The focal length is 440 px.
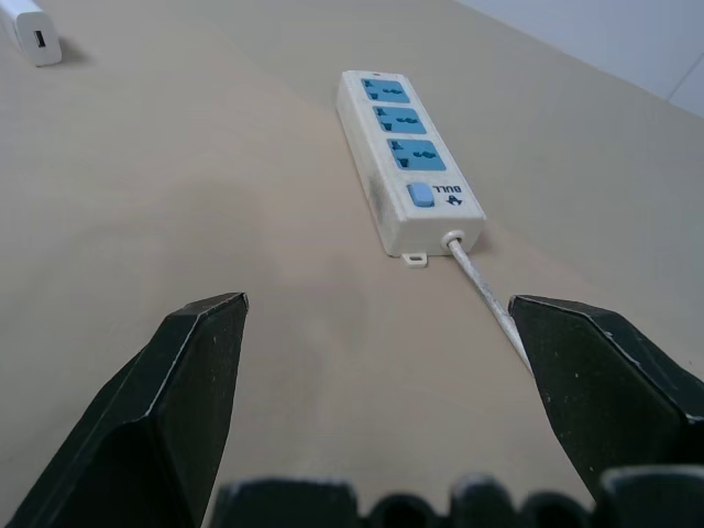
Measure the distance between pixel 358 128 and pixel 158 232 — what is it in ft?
0.518

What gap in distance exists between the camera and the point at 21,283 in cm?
20.9

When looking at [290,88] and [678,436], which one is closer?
[678,436]

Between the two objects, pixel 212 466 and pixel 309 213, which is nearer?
pixel 212 466

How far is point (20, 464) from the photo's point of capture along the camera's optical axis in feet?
0.539

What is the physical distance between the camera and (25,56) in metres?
0.332

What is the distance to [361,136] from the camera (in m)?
0.313

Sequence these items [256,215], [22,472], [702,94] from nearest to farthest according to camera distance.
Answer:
[22,472], [256,215], [702,94]

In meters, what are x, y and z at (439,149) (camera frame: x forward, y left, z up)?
(0.303, -0.065, 0.080)

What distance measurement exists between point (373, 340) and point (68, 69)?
316 mm

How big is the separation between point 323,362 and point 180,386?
157 millimetres

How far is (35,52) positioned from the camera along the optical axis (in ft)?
1.040

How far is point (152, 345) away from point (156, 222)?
205 mm

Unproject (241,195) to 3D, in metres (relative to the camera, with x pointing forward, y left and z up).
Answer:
(0.283, 0.068, 0.044)

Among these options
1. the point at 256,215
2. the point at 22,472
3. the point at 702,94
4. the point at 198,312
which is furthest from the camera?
the point at 702,94

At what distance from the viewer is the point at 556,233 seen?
33.1cm

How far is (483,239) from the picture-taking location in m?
0.307

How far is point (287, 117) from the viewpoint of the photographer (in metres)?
0.356

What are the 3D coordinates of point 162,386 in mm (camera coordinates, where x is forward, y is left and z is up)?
(61, 26, -18)

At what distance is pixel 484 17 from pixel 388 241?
1.856 feet

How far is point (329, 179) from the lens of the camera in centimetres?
31.3

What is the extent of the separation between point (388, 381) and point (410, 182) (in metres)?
0.125

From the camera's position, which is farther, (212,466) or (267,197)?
(267,197)
